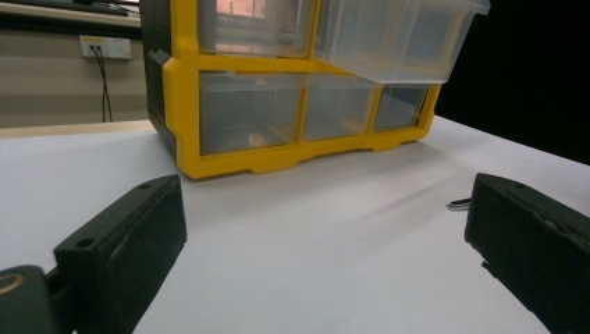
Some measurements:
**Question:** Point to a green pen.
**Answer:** no green pen visible

**Question:** Where in the image can you see a cabinet?
**Answer:** 278,89

**Question:** hey which is further back, the spot at 551,292 or the spot at 233,230
**Answer:** the spot at 233,230

